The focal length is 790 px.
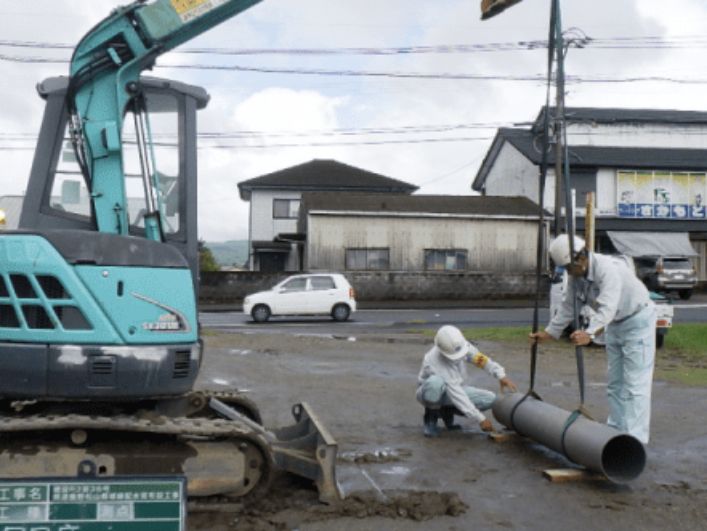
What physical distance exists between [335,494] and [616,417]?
2812 millimetres

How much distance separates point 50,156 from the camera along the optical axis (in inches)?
234

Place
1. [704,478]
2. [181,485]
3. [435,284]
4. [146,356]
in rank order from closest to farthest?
[181,485]
[146,356]
[704,478]
[435,284]

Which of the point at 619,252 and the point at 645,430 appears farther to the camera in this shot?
the point at 619,252

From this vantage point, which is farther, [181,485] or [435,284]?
[435,284]

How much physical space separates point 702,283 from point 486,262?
1189 centimetres

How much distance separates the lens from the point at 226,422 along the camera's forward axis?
563 centimetres

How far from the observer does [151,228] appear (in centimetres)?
595

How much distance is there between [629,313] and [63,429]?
474 cm

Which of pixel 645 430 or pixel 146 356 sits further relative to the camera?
pixel 645 430

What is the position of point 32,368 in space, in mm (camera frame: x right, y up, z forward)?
(-2139, -683, 5224)

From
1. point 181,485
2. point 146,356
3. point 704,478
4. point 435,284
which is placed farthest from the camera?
point 435,284

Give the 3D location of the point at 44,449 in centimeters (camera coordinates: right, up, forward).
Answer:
(-207, -123, 527)

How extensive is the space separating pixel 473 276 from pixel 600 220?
9.15m

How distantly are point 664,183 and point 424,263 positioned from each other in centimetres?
1385

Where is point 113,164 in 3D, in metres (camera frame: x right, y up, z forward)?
(-1.84, 0.77, 5.96)

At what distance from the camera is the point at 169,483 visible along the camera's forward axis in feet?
8.94

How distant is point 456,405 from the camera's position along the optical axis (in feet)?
25.5

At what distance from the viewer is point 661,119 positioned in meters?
42.5

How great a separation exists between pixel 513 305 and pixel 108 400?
91.8ft

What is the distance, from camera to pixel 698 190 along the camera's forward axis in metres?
40.9

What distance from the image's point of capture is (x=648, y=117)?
140ft

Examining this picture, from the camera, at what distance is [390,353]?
52.2ft
